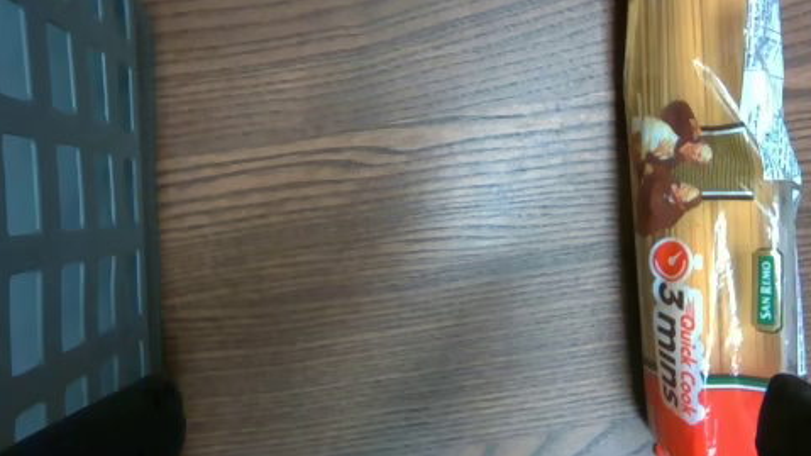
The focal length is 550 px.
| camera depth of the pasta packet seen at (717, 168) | 22.4 cm |
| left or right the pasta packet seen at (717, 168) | right |
